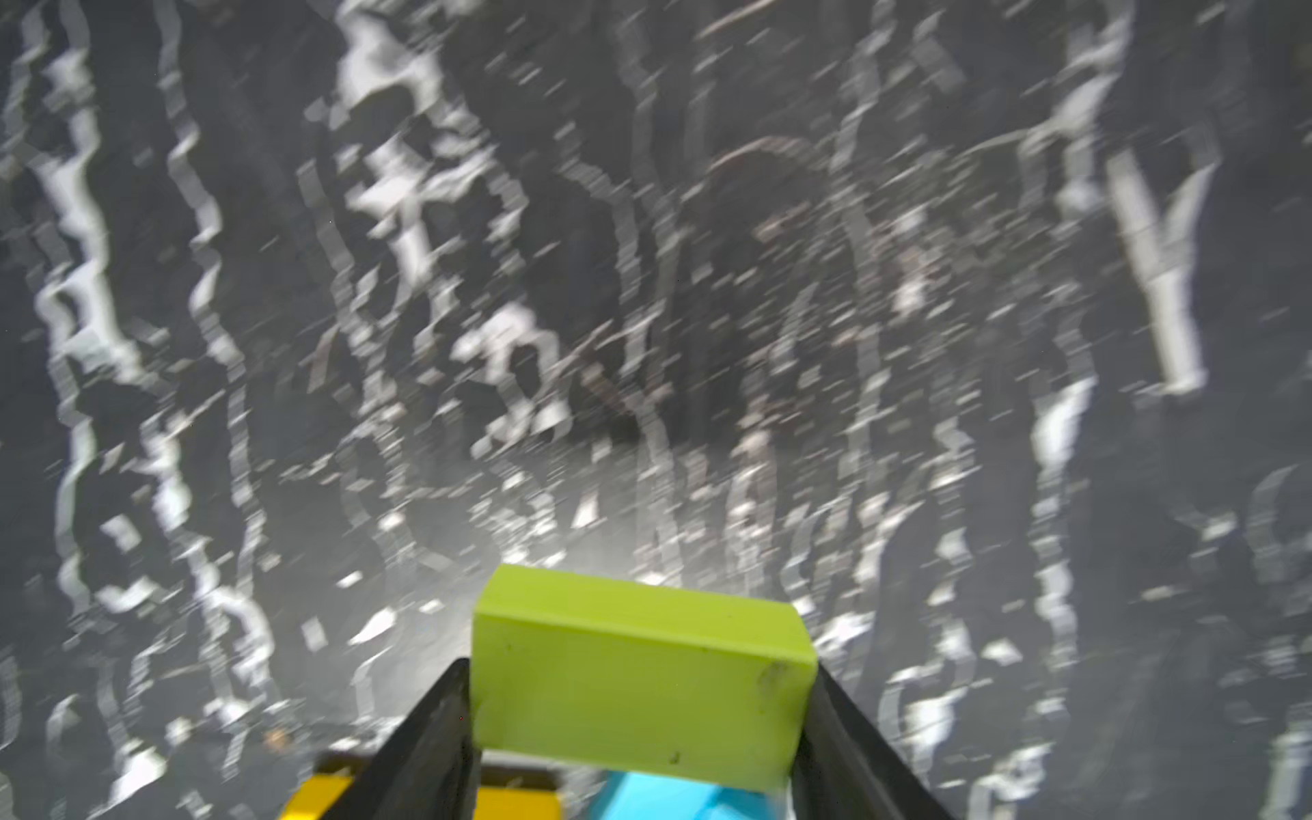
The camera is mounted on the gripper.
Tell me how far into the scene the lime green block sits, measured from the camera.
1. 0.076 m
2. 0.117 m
1. 0.076 m
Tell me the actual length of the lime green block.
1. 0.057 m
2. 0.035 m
1. 0.057 m
